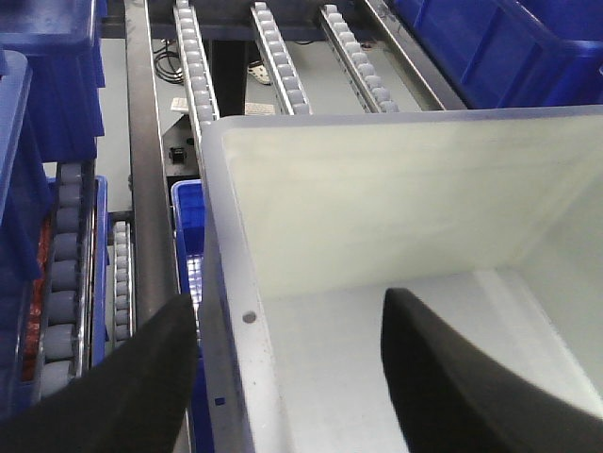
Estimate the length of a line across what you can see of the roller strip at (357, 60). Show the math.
True span: about 4.4 cm
Endpoints: (343, 69), (365, 55)
Apparent span = sqrt((365 - 343)^2 + (69 - 55)^2) = 26 px
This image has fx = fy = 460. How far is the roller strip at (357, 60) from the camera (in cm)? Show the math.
Depth = focal length * true span / apparent span = 460 * 4.4 / 26 = 77.8 cm
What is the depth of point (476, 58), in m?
0.728
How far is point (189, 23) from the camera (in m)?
0.781
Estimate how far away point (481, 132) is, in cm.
35.4
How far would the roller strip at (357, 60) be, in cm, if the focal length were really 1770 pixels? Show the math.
Depth = focal length * true span / apparent span = 1770 * 4.4 / 26 = 299.5 cm
